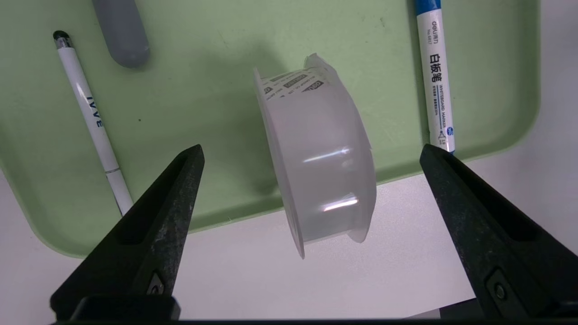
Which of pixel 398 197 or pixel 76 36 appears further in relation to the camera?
pixel 398 197

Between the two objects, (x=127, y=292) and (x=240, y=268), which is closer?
(x=127, y=292)

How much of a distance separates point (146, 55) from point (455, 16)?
219 millimetres

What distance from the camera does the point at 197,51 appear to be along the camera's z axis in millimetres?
199

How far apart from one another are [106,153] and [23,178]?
0.064 meters

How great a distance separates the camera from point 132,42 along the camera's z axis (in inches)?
6.95

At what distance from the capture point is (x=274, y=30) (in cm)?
20.1

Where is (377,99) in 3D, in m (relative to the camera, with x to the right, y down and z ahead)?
(0.069, -0.046, 0.220)

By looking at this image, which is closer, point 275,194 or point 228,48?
point 228,48

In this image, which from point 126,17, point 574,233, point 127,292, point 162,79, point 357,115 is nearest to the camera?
point 127,292

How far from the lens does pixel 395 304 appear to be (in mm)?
267

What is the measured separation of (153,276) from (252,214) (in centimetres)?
14.9

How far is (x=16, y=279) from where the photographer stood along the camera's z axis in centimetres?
22.0

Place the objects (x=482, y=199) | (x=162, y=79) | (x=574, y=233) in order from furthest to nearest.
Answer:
(x=574, y=233)
(x=162, y=79)
(x=482, y=199)

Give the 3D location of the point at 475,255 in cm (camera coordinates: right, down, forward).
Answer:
(5.7, 2.9, 8.7)

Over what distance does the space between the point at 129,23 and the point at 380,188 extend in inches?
8.38

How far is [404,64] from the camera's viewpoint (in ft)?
0.710

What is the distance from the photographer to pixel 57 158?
8.02 inches

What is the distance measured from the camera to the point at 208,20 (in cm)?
19.5

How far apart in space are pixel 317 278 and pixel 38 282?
0.220 m

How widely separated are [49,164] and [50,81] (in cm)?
5.7

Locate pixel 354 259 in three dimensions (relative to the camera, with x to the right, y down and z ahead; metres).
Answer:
(0.059, 0.086, 0.251)

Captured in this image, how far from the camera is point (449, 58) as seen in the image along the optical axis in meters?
0.219
